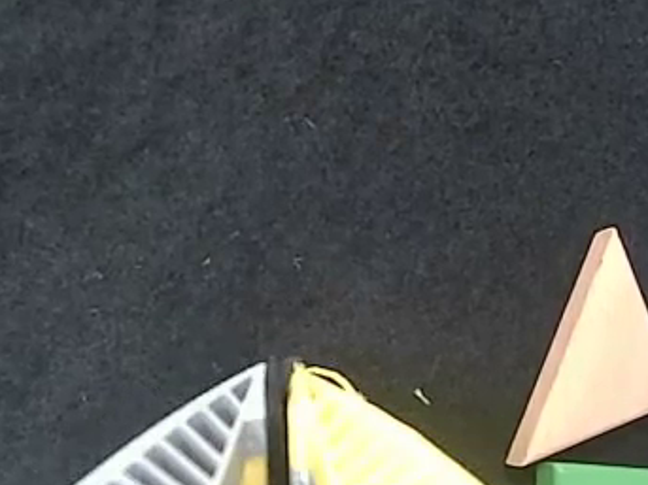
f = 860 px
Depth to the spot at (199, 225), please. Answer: 0.156 metres
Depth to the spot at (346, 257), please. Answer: 0.160 metres
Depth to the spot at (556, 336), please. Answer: 0.162 metres
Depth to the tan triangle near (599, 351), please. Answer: 0.156 metres
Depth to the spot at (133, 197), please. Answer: 0.155 metres
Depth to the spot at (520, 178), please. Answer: 0.169 metres
